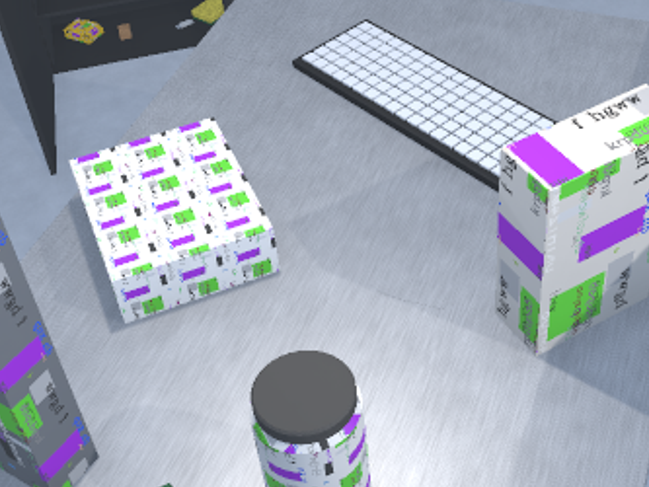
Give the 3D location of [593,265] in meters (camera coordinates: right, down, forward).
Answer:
(0.243, 0.020, 0.947)

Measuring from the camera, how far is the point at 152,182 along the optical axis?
3.692ft

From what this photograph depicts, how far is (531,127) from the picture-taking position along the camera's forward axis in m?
1.208

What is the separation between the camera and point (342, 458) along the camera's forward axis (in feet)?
2.641

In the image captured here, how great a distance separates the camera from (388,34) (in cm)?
136.9

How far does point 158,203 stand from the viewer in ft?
3.610

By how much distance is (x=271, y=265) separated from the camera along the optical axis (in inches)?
43.10

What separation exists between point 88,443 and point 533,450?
1.273 ft

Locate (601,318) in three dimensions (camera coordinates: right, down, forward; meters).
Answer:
(0.267, 0.072, 1.011)

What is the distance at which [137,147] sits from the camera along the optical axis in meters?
1.170

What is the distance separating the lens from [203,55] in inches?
55.07

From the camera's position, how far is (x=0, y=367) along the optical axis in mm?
807

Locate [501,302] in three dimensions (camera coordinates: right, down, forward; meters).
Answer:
(0.171, 0.057, 1.012)
